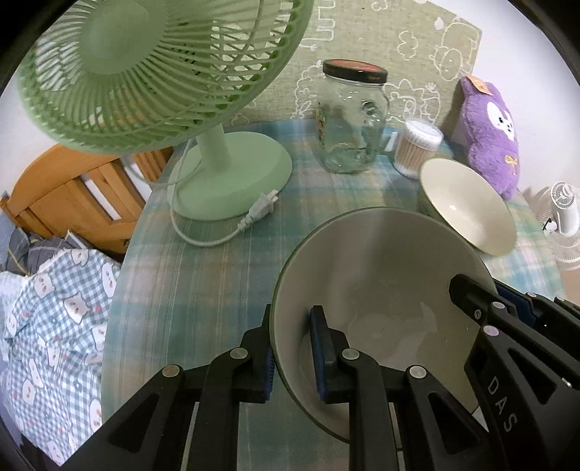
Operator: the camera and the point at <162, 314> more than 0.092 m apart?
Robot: Yes
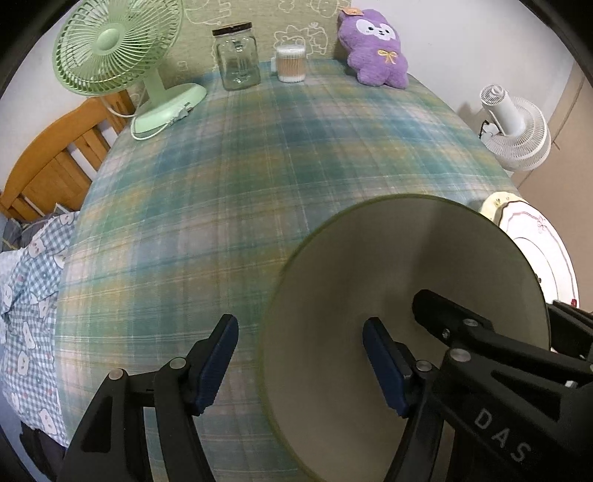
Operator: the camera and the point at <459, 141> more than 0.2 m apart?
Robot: Yes
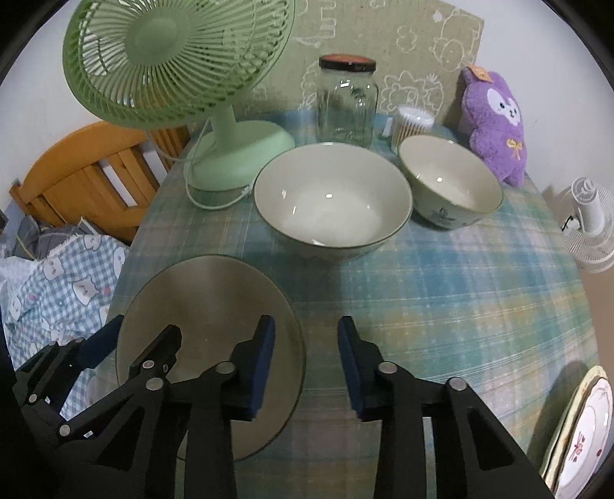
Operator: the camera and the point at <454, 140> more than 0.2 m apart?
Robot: Yes
